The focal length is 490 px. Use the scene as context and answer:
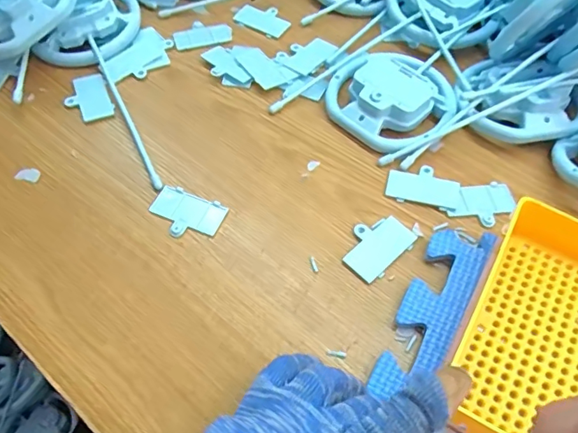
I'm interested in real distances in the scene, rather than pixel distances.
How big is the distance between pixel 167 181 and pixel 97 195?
5.3 centimetres

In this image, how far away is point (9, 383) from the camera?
24.04 inches

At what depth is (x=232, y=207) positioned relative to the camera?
1.193 ft

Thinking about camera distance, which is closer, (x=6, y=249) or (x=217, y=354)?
(x=217, y=354)

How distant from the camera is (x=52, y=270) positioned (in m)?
0.329

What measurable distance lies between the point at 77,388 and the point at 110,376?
0.064 ft

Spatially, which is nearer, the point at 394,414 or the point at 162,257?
the point at 394,414

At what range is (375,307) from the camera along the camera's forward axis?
32.3 cm

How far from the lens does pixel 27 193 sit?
1.203 ft

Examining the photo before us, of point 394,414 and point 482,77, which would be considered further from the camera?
point 482,77

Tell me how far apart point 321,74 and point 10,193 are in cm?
27.3

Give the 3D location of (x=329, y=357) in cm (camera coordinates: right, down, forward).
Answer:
(2.5, 8.7, 30.2)

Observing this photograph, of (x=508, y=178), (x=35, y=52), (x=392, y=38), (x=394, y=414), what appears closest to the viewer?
(x=394, y=414)

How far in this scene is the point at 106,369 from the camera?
291 millimetres

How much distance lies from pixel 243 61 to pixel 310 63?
0.204 feet

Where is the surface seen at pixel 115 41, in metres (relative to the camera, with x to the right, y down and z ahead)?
(-0.161, -0.163, 0.456)

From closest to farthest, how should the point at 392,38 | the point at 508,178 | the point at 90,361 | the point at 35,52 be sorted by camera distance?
the point at 90,361
the point at 508,178
the point at 35,52
the point at 392,38

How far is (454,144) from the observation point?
0.405 meters

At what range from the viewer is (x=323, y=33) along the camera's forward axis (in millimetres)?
486

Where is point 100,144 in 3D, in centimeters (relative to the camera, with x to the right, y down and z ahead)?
(-15.4, -5.9, 39.9)

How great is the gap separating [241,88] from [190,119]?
5.7 centimetres

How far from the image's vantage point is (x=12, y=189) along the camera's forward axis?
0.371m

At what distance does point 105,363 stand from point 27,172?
6.80 inches
